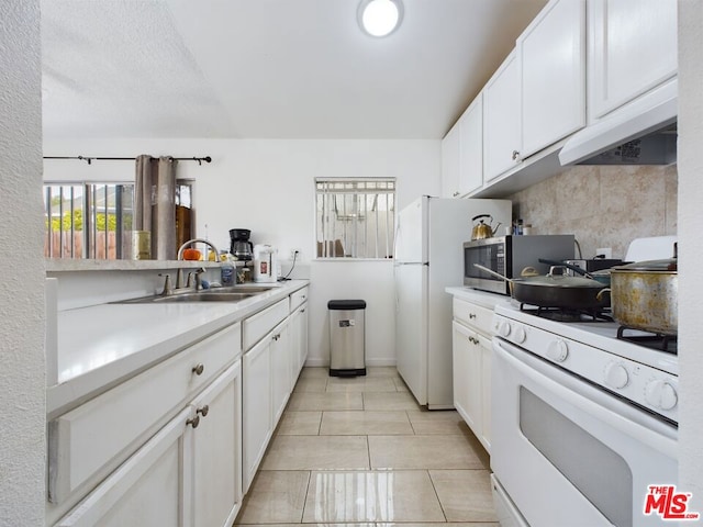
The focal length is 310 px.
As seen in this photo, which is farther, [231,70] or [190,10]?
[231,70]

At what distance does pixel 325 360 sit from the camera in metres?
3.32

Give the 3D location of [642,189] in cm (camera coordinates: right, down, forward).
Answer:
(126, -32, 135)

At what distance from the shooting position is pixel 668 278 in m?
0.62

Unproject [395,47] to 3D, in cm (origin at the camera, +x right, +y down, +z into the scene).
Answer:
(33, -161, 233)

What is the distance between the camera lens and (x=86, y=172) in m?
3.40

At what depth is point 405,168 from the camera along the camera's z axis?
3354 millimetres

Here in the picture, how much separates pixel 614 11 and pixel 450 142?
6.09 ft

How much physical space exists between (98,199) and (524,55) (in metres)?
4.17

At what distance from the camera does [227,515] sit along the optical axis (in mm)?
1056

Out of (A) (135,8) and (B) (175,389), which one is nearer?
(B) (175,389)

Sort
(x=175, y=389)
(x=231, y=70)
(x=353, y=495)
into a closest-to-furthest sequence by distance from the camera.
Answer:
1. (x=175, y=389)
2. (x=353, y=495)
3. (x=231, y=70)

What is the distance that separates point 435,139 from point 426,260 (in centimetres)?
171

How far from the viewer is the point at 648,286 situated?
0.65 metres

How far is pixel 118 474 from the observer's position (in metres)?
0.54

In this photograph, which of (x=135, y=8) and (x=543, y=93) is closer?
(x=543, y=93)

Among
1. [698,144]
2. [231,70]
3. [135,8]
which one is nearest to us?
[698,144]

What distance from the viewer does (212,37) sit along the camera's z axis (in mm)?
2275

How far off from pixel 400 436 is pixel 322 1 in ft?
9.28

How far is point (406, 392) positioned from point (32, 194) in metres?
2.64

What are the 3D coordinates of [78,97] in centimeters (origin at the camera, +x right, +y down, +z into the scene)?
(-244, -149, 279)

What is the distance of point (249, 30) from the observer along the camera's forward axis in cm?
222

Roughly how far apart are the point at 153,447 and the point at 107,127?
376cm
